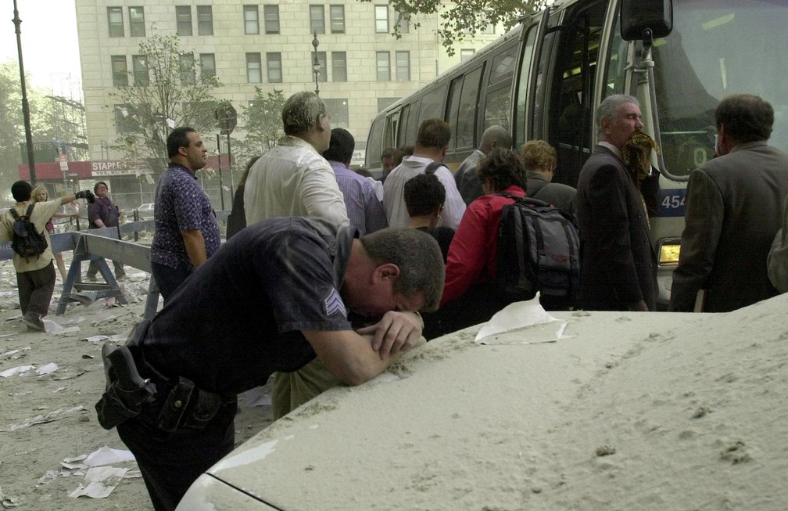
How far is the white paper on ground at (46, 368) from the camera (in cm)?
696.1
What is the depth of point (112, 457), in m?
4.551
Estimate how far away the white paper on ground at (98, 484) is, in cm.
418.4
